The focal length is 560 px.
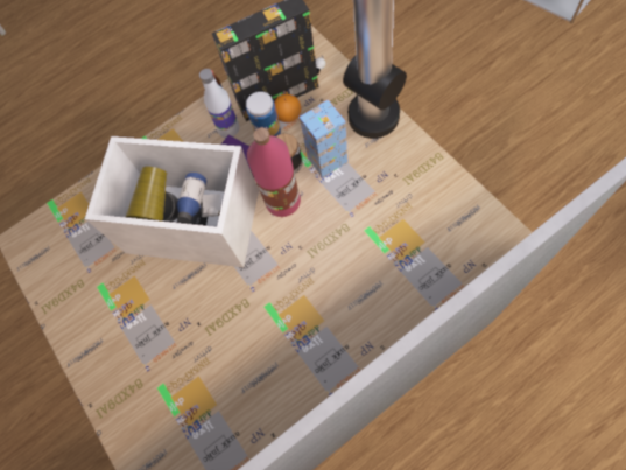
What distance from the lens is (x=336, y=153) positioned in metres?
1.306

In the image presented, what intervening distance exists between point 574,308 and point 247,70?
1.351m

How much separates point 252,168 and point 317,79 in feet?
1.393

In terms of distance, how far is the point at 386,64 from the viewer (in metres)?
1.178

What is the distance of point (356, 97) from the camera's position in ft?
4.622

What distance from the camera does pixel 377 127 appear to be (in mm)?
1372

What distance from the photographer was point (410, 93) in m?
2.273

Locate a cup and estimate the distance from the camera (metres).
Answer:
(148, 195), 1.140 metres

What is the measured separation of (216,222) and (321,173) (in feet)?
0.927

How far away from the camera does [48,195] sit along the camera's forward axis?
2.251m

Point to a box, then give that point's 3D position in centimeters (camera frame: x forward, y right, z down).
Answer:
[324,138], at (121.5, 2.5, -21.3)

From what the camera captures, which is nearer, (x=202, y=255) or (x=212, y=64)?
(x=202, y=255)

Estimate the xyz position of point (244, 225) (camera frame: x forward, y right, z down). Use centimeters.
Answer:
(127.0, -15.8, -2.2)

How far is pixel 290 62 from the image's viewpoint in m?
1.328

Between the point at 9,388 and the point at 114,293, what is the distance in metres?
0.997

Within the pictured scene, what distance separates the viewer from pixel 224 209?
44.17 inches

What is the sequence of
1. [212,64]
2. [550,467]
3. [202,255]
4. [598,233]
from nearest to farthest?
[202,255], [550,467], [598,233], [212,64]

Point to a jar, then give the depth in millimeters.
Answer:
(262, 113), 1298 millimeters

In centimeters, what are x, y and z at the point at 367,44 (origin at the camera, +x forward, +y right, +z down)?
(110.6, 10.9, -38.1)

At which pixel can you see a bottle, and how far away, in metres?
[219, 105], 1.308 metres
